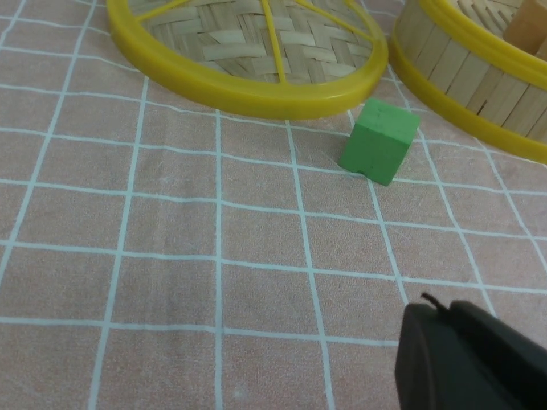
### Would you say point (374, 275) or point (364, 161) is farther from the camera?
Point (364, 161).

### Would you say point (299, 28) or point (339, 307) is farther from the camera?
Point (299, 28).

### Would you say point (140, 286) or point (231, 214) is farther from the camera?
Point (231, 214).

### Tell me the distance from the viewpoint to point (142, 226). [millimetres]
Approximately 234 millimetres.

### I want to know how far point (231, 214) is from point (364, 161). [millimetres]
Approximately 87 millimetres.

